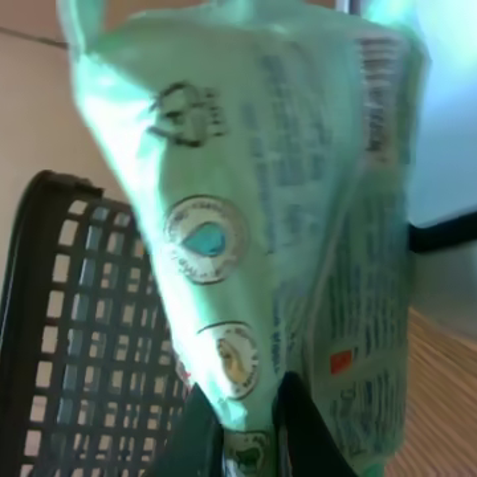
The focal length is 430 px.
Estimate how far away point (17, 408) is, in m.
0.440
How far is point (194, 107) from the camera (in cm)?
6.2
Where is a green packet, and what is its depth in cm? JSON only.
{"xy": [245, 97], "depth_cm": 6.4}
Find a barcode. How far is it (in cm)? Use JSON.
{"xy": [380, 48], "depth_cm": 7.8}
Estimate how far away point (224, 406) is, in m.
0.069
